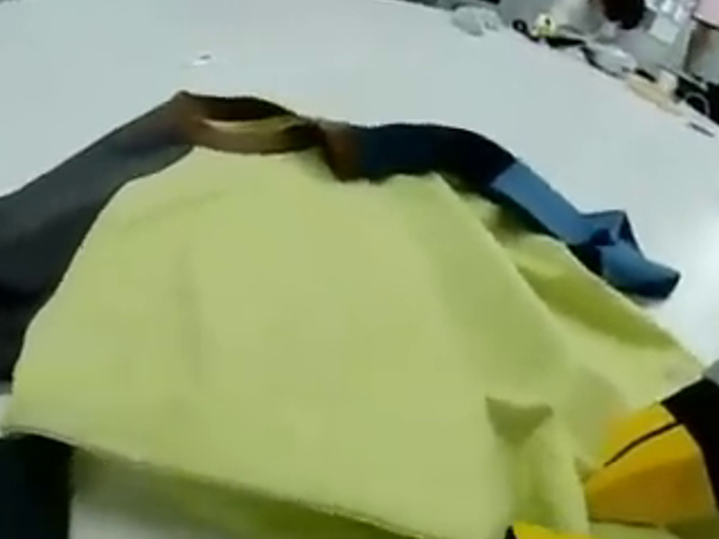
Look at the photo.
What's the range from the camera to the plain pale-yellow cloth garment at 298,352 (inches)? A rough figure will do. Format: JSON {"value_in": 7}
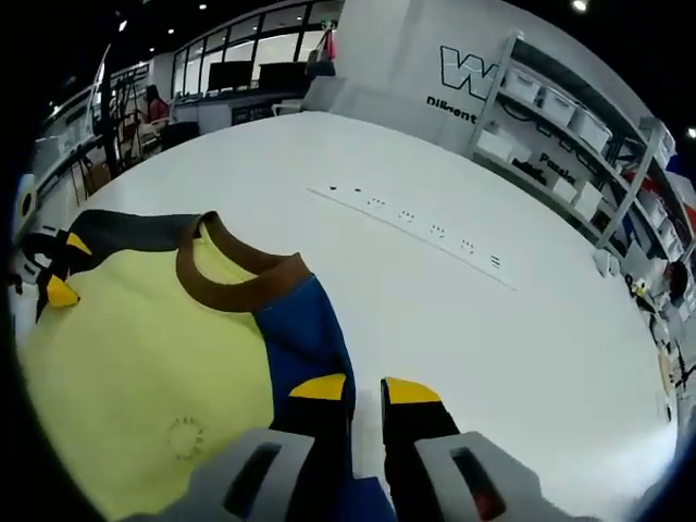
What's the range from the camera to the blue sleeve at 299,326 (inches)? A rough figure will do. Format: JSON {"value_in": 6}
